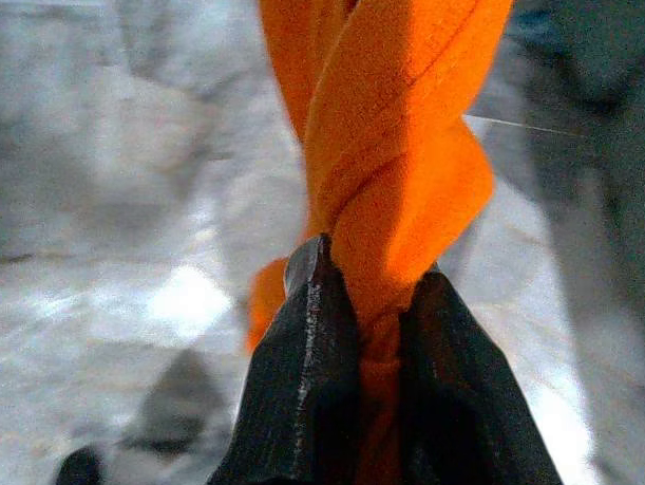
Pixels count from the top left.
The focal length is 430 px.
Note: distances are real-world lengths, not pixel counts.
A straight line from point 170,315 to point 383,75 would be seven hundred twenty-four millimetres long.
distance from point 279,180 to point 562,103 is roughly six hundred forty millimetres
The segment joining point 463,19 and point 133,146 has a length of nine hundred four millimetres.
